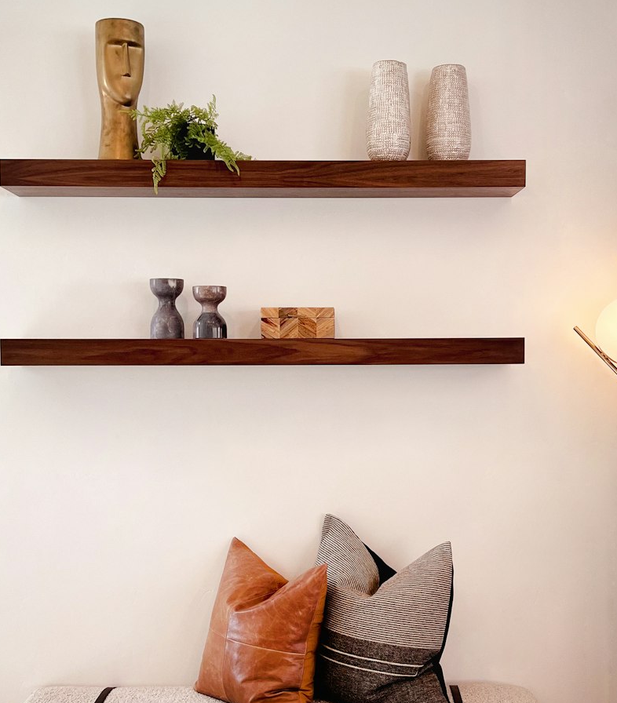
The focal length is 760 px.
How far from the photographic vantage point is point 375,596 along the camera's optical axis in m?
1.94

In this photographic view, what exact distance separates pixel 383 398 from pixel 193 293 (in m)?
0.61

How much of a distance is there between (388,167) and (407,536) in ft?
3.35

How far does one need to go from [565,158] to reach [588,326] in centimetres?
48

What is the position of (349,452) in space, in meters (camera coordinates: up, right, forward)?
(-0.28, 0.12, 2.15)

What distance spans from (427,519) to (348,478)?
250mm

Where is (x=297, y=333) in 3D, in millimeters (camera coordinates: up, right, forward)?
(50, -28, 2013)

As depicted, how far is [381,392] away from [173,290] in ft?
2.11

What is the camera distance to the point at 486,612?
2164mm

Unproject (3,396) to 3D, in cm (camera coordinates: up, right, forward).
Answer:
(-13, -85, 212)

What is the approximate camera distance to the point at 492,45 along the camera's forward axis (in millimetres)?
2119

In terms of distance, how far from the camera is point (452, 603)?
210cm

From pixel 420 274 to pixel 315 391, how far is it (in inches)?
17.4

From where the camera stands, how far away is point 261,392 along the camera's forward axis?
2136 mm

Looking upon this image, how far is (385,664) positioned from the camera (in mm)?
1878

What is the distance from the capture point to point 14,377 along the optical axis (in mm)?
2120

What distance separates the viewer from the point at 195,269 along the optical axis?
2121 mm

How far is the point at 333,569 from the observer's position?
203 cm
